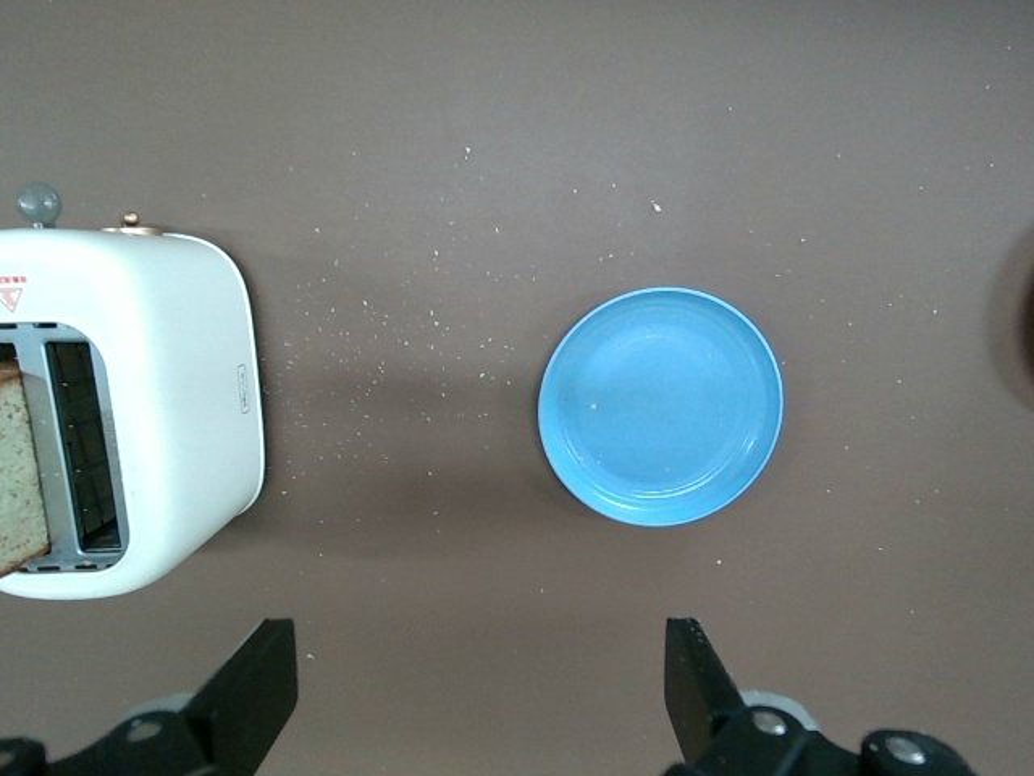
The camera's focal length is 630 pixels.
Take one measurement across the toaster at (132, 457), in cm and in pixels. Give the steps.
Real span ≈ 25.3 cm
Edge pixels: (132, 217), (132, 589)
Span in the image = 589 - 217 = 372 px
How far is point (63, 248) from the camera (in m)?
0.339
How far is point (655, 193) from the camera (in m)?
0.493
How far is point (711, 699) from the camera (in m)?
0.114
